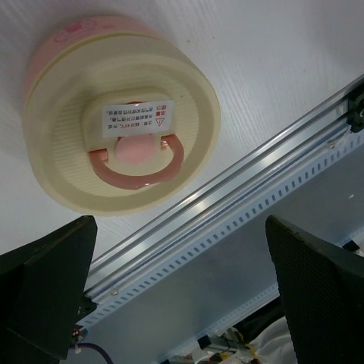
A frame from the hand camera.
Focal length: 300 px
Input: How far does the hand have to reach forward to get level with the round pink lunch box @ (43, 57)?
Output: about 6.6 centimeters
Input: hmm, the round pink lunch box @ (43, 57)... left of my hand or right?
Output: left
